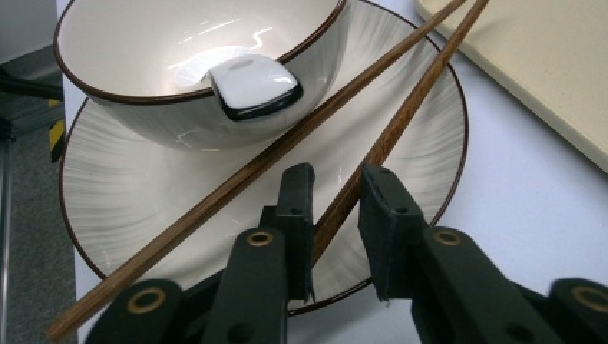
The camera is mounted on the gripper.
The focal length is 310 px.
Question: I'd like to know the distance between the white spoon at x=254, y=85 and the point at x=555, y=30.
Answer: 21 centimeters

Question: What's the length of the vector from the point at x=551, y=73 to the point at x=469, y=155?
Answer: 7 centimeters

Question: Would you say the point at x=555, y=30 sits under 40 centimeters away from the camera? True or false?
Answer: true

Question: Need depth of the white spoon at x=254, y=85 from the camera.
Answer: 7 centimeters

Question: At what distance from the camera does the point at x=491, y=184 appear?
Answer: 14 centimeters

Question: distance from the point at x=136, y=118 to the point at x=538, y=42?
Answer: 21 centimeters

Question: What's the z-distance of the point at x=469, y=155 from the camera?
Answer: 15 centimeters

